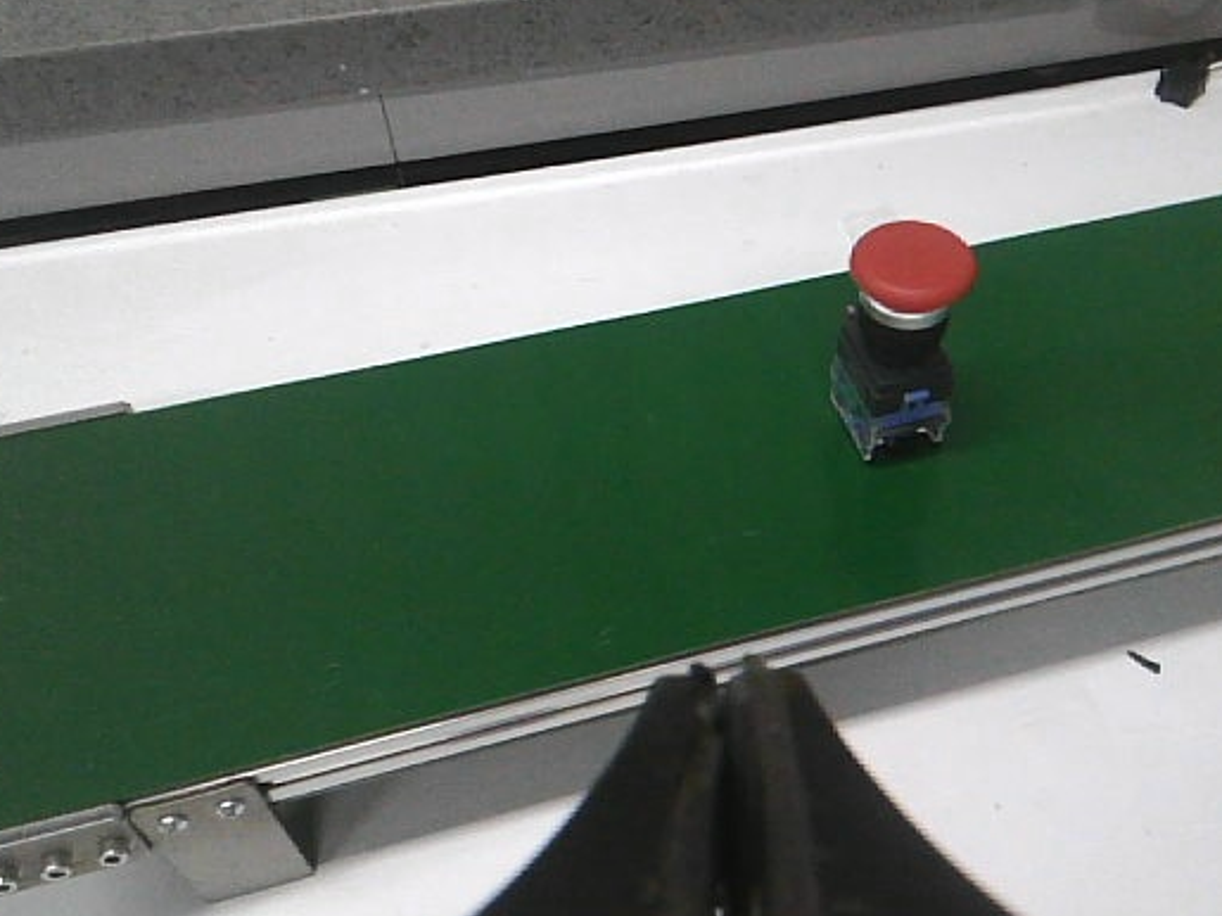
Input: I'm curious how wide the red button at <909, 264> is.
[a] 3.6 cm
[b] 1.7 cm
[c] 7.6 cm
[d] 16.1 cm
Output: a
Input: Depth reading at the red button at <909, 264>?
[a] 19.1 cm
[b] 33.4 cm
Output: b
